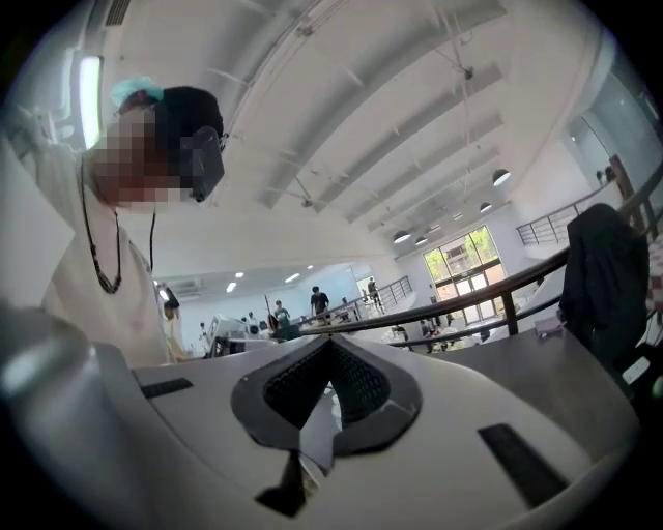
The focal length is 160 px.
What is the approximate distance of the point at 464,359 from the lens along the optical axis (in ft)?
1.28

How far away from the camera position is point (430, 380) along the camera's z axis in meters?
0.06

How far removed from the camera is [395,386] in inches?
2.21

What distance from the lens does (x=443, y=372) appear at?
0.06 metres
